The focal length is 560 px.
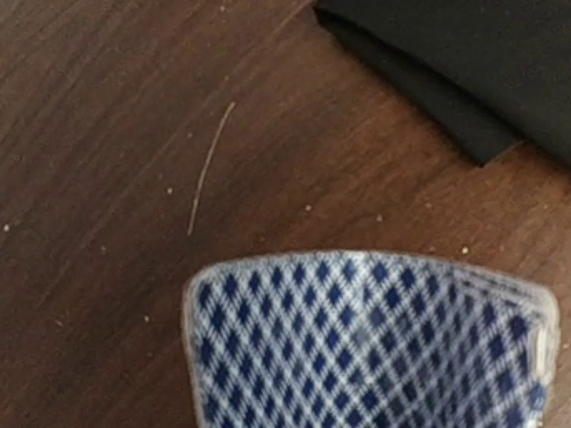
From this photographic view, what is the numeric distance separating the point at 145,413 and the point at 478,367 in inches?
6.89

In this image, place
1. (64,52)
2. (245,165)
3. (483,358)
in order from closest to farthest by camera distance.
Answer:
(483,358) < (245,165) < (64,52)

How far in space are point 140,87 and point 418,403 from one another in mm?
202

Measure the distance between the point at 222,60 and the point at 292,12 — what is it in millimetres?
35

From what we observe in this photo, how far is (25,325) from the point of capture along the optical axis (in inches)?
9.07

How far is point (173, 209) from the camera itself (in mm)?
220

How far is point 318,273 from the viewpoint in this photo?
7.3cm

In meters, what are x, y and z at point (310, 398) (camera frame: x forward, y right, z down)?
(0.075, 0.003, 0.026)

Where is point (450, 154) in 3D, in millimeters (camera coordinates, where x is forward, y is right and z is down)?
(193, 58, -22)

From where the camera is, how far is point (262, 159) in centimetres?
21.3

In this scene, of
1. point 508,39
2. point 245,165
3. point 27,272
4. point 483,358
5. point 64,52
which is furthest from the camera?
point 64,52

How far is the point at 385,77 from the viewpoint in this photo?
20.0cm

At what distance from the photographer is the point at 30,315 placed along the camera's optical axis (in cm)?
23.1

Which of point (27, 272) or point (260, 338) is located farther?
point (27, 272)

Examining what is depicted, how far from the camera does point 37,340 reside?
0.227m

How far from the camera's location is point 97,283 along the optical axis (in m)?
0.223

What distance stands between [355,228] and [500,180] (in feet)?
0.179

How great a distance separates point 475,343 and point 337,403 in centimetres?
2.5

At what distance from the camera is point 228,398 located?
6.4cm

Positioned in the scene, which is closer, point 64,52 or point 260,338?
point 260,338

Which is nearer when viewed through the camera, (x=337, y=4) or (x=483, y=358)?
(x=483, y=358)

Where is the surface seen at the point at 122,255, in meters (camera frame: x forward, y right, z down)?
(0.222, -0.067, 0.016)
